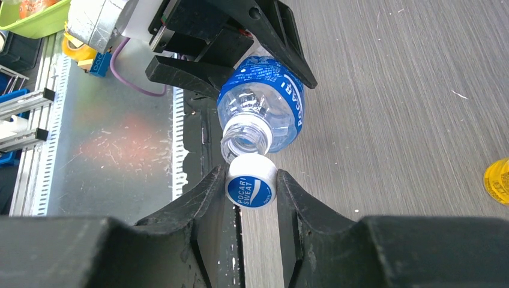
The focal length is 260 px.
**Let me know the depth of the blue label at pixel (x=249, y=191).
1: 19 centimetres
2: 14 centimetres**
2

